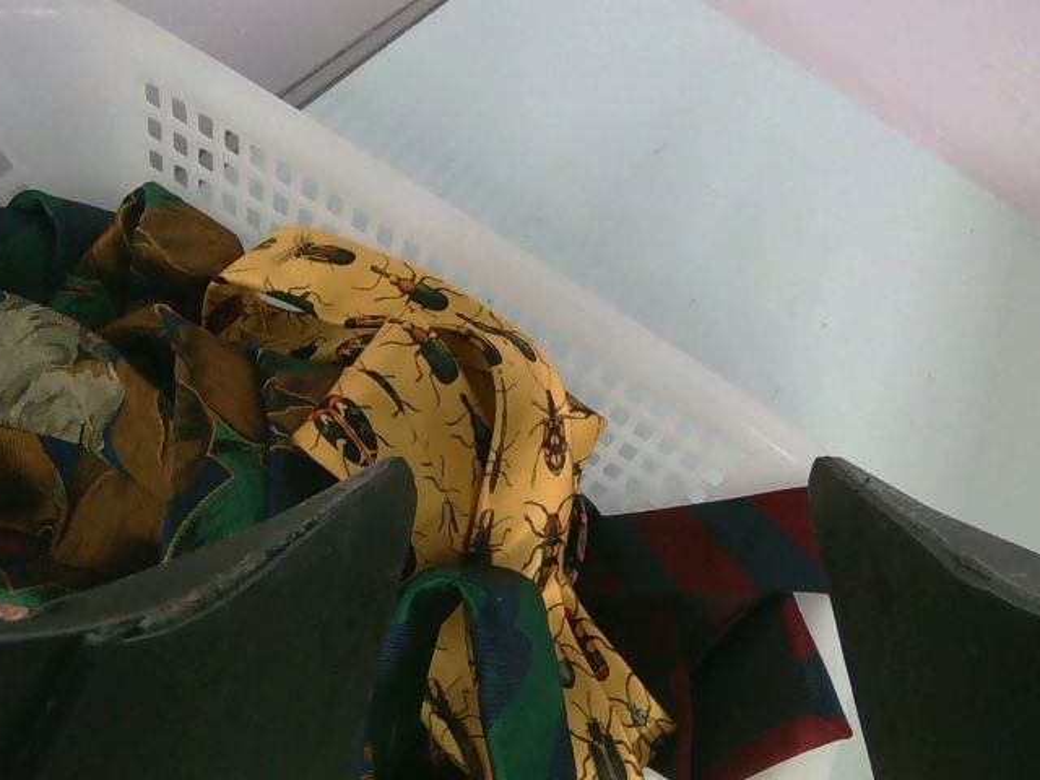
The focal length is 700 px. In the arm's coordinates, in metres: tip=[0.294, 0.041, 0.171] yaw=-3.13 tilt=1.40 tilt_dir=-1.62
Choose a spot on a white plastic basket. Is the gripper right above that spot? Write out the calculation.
White plastic basket: pixel (77, 106)
Going straight down, the gripper lands at: (522, 575)
Offset right in the picture ≈ -0.168 m
Offset up in the picture ≈ 0.147 m
Picture right, in the arm's axes = (cos(yaw), sin(yaw)) = (cos(-3.13), sin(-3.13)) = (-1.000, -0.012)
Picture up, in the arm's axes = (-sin(yaw), cos(yaw)) = (0.012, -1.000)
Move = offset right × picture right + offset up × picture up = -0.168 × (-1.000, -0.012) + 0.147 × (0.012, -1.000) = (0.170, -0.145) m
Target = tip + move = (0.294, 0.041) + (0.170, -0.145) = (0.464, -0.104) m
Length of the move = √(0.170² + (-0.145)²) = 0.223 m
Lined up (within 0.02 m)? 0.223 ≥ 0.02, so no
